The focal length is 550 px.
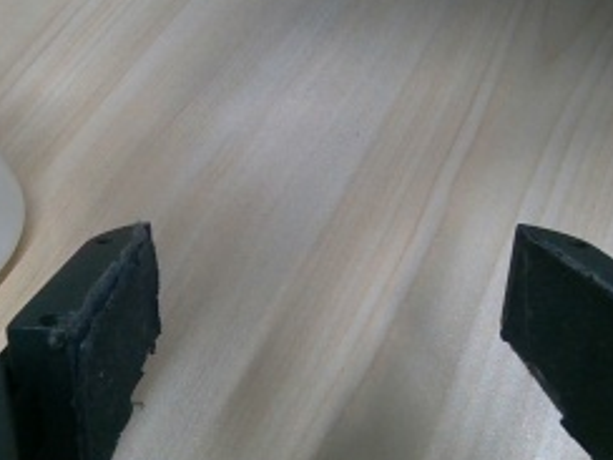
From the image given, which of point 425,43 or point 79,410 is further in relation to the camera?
point 425,43

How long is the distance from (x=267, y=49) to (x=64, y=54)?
0.070m

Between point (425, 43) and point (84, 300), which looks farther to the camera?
point (425, 43)

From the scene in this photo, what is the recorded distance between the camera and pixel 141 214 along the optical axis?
6.19 inches

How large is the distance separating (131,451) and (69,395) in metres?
0.074

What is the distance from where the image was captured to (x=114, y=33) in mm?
186

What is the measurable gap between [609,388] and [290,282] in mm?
86

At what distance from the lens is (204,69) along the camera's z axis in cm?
17.9

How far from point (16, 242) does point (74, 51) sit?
7.3cm

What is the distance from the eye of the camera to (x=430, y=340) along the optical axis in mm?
142

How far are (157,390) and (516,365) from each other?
9.1 centimetres

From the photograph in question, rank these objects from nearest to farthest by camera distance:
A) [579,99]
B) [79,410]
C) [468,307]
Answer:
1. [79,410]
2. [468,307]
3. [579,99]

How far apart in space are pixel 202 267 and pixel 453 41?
11.2 cm

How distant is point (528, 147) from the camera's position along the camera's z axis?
166 mm

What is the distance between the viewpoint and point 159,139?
0.168 metres

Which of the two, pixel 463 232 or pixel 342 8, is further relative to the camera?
pixel 342 8

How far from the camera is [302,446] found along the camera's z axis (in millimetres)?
131

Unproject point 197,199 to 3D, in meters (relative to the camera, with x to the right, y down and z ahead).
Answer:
(-0.032, -0.009, 0.159)

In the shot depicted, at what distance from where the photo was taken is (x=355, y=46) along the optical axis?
0.183 meters

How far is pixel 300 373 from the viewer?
0.138m

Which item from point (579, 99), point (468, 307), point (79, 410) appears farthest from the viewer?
point (579, 99)

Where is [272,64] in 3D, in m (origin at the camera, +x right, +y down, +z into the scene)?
(-0.011, -0.055, 0.180)

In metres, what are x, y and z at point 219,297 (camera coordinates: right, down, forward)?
(-0.024, 0.018, 0.147)
